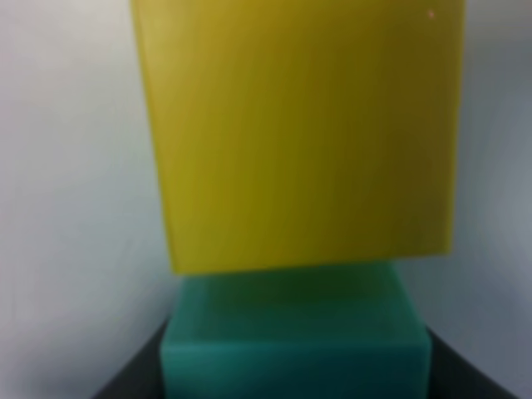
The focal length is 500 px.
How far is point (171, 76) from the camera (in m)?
0.075
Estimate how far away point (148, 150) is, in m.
0.108
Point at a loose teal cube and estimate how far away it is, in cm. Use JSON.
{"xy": [295, 341], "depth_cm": 8.4}
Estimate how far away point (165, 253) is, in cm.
11.6
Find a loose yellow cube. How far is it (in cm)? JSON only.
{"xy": [299, 134], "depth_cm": 7.9}
